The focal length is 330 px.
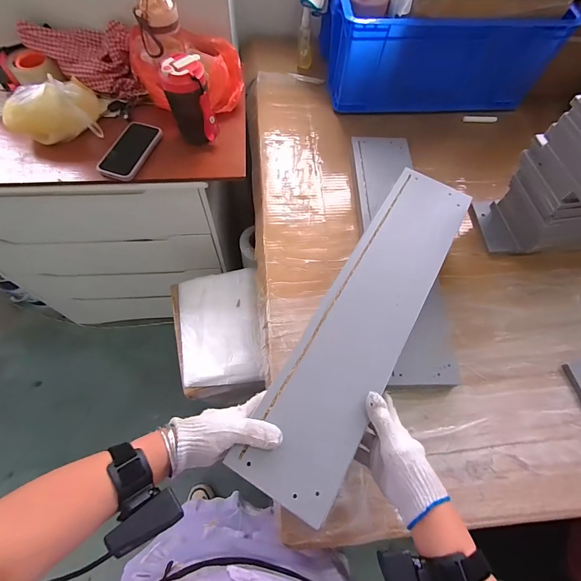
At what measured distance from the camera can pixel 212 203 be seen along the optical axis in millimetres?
899

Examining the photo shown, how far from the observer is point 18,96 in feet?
2.153

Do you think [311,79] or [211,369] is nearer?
[211,369]

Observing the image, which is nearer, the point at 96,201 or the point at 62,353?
the point at 96,201

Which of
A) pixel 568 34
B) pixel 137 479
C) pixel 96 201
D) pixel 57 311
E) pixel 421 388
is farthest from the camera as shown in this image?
pixel 57 311

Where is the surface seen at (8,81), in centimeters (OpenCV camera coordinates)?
(-66.9, -49.6, 78.8)

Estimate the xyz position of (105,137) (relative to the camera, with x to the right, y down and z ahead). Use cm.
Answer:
(-41.8, -34.6, 75.2)

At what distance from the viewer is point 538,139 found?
597mm

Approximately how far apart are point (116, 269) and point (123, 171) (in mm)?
629

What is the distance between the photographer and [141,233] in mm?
1229

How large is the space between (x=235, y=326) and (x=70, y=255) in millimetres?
697

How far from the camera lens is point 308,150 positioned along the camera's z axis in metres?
0.812

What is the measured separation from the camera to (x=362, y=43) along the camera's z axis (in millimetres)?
724

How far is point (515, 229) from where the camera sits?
2.251 ft

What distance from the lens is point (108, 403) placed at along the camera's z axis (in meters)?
1.421

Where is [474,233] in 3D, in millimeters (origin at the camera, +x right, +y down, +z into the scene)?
(397, -123, 716)

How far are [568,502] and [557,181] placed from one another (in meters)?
0.526

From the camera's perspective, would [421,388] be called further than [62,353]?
No

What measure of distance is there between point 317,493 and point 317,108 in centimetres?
86.9

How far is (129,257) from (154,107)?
0.589 meters

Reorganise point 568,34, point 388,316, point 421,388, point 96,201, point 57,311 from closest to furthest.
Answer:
1. point 388,316
2. point 421,388
3. point 568,34
4. point 96,201
5. point 57,311

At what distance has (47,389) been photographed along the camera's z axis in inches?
53.40

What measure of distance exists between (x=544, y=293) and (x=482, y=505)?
42.3cm
